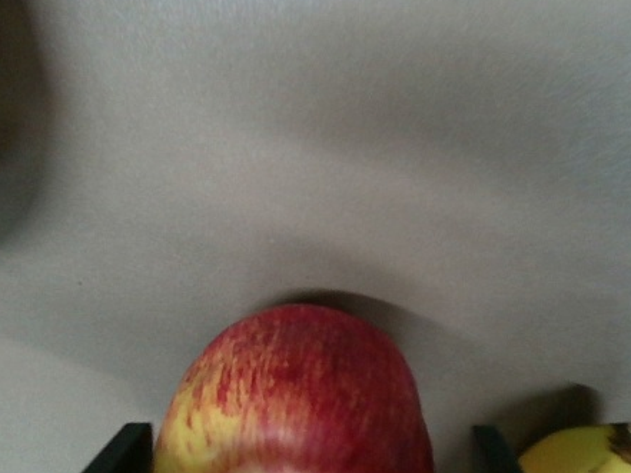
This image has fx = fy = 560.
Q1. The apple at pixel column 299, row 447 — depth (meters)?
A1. 0.12 meters.

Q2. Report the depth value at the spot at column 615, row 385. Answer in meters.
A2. 0.17 meters.

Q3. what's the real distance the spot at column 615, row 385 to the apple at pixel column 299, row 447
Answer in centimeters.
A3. 11 centimeters.

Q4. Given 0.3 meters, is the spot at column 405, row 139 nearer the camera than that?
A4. Yes.

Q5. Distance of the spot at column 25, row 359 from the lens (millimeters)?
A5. 197 millimeters.

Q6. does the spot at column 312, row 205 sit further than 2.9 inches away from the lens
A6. Yes.

